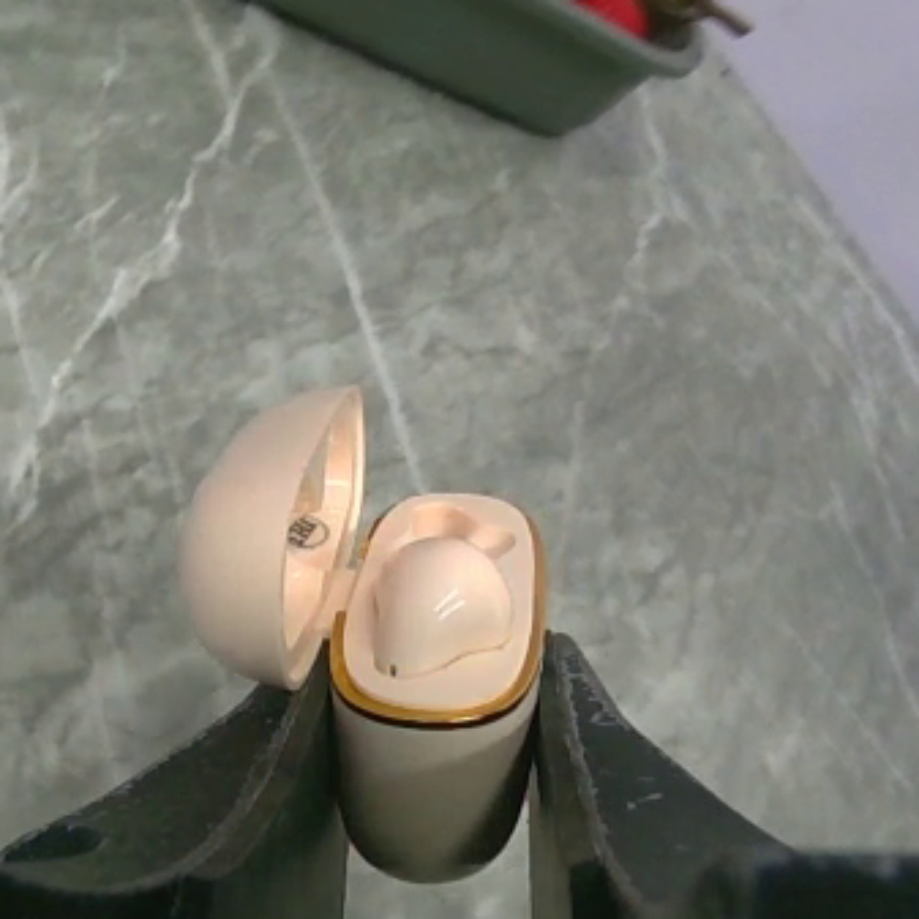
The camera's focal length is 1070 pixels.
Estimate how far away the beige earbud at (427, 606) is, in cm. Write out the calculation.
Real span ≈ 1.4 cm
Edge pixels: (374, 606), (511, 606)
Span in pixels = 511 - 374 = 137 px
Distance = focal length * real span / span in pixels = 1070 * 1.4 / 137 = 10.9 cm
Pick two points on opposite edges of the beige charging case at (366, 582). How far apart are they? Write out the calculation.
Real span ≈ 5.1 cm
Edge pixels: (249, 426), (523, 789)
Span in pixels = sqrt((523 - 249)^2 + (789 - 426)^2) = 455 px
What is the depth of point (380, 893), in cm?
23.8
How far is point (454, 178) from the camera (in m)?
0.39
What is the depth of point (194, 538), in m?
0.11
